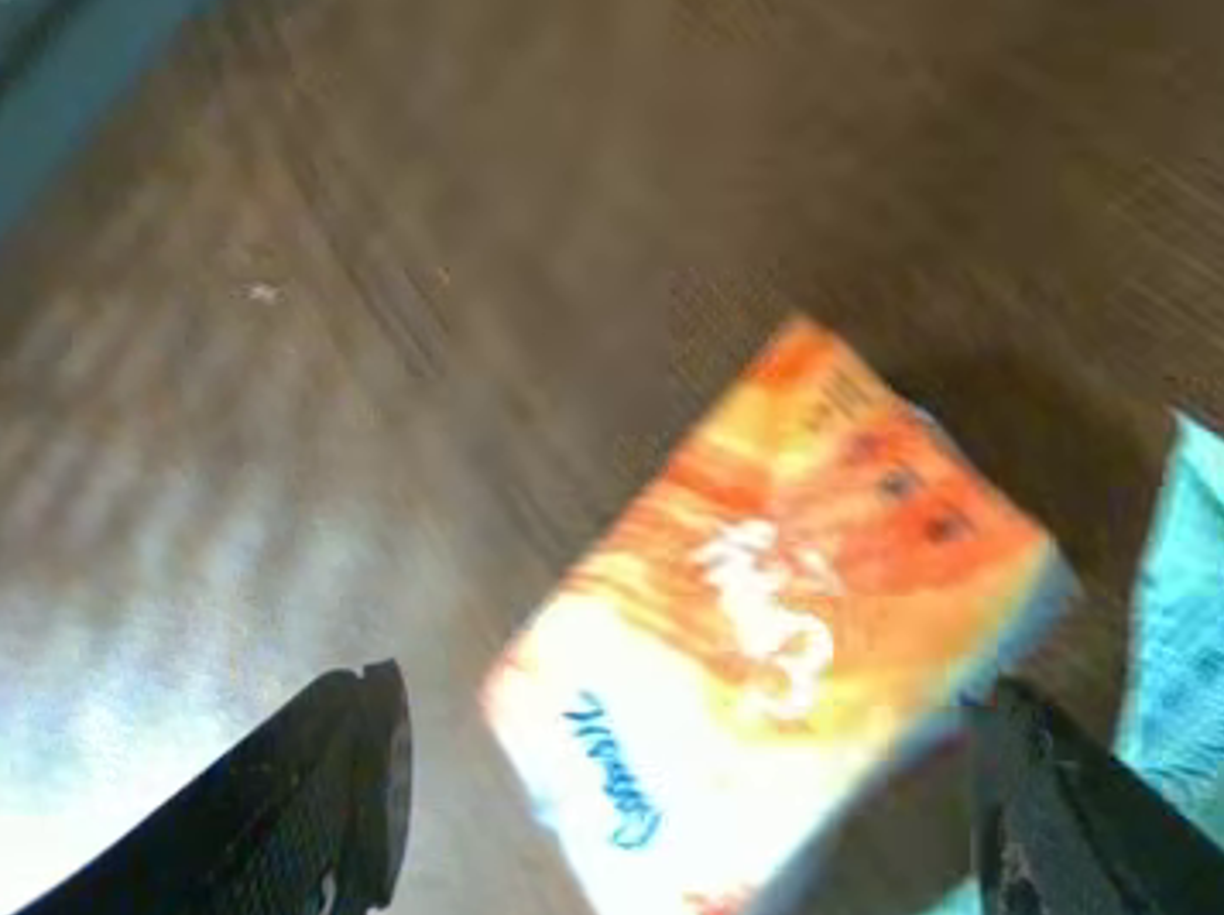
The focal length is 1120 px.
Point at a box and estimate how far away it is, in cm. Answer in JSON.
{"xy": [780, 598], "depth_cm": 14.7}
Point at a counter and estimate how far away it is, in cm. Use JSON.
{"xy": [1218, 29], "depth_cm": 17.6}
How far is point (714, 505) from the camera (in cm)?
15.8
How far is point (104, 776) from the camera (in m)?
0.230
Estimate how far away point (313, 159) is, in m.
0.275
